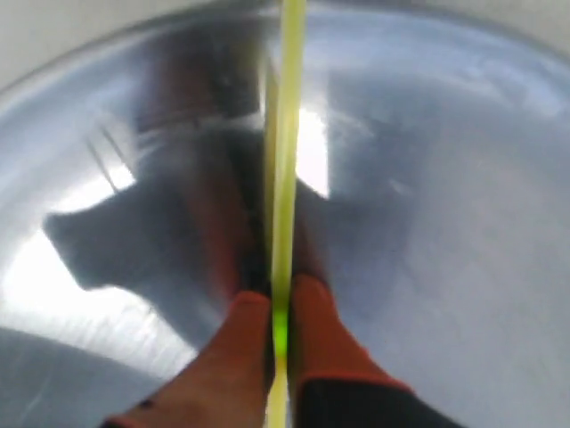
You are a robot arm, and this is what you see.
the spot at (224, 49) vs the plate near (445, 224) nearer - the spot at (224, 49)
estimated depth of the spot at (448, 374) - 14 cm
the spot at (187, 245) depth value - 12 cm
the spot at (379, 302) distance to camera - 13 cm
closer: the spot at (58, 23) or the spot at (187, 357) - the spot at (58, 23)
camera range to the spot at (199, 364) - 8 cm
